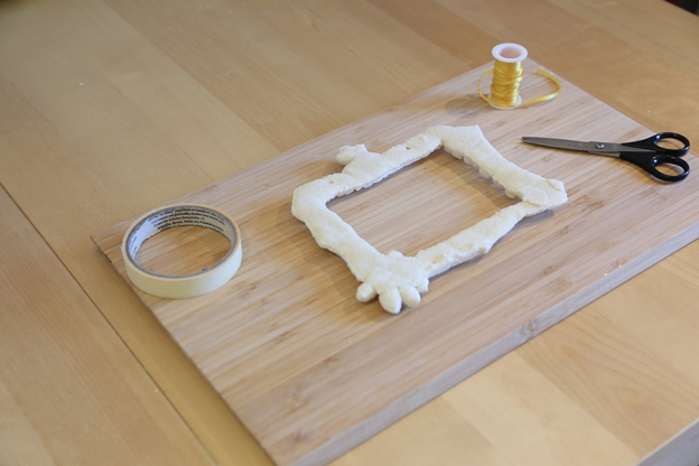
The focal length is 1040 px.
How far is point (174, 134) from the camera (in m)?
1.08
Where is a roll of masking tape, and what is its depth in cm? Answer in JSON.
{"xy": [193, 279], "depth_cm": 86.4}
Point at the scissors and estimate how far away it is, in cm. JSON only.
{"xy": [632, 151], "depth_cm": 98.4}
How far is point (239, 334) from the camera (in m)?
0.85
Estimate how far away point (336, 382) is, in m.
0.82
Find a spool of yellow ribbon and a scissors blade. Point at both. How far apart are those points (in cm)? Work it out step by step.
Spool of yellow ribbon: pixel (511, 78), depth ≈ 103.2 cm
Scissors blade: pixel (576, 145), depth ≈ 99.2 cm
Difference across the image ≈ 8.9 cm
Depth difference = 103.2 - 99.2 = 4.0 cm
Distance = √(difference across the image² + depth difference²) = √(8.9² + 4.0²) = 9.8 cm
